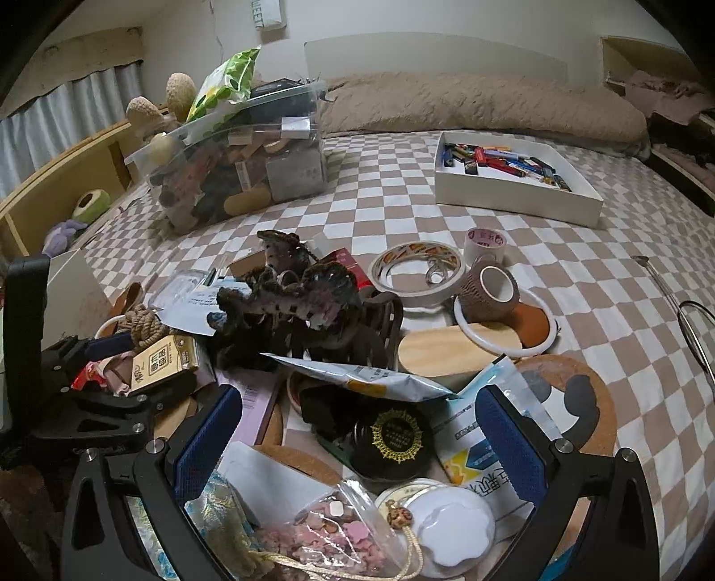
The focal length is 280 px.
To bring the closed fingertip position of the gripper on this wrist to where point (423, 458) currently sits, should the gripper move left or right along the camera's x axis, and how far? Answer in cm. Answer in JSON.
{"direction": "right", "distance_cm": 3.4}

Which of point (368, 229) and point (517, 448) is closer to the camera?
point (517, 448)

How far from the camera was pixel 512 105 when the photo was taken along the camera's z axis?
57.9cm

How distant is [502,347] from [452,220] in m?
0.224

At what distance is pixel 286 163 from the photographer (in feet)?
1.335

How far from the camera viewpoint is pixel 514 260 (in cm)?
26.3

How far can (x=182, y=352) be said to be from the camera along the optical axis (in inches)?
6.64

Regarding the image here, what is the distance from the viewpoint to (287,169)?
416 millimetres

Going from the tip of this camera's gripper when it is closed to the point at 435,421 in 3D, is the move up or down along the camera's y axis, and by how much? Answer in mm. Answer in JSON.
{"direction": "down", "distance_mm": 30}

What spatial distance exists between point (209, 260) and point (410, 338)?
311mm

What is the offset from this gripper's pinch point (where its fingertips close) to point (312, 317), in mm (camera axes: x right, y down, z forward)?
(-28, -31, 25)

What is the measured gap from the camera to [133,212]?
575mm

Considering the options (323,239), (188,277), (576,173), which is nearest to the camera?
(323,239)

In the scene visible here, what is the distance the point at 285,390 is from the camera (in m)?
0.189

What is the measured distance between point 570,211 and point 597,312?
19.1 centimetres

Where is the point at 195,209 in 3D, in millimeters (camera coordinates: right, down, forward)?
(-309, -185, 428)

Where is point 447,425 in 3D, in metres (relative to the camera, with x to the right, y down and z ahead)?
(0.050, 0.067, 0.143)

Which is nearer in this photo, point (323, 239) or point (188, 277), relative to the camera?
point (323, 239)

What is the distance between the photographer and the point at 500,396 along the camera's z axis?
94 millimetres

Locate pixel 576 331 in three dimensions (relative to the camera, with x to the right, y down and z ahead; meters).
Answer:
(0.188, 0.021, 0.185)

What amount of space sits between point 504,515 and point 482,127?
937mm

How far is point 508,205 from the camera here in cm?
33.1

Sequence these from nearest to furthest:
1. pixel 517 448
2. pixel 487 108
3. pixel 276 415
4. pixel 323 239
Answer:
pixel 517 448, pixel 276 415, pixel 323 239, pixel 487 108

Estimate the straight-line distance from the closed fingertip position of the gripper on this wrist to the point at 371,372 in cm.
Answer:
0.7

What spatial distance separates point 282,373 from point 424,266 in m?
0.169

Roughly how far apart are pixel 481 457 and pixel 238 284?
237mm

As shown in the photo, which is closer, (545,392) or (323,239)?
(545,392)
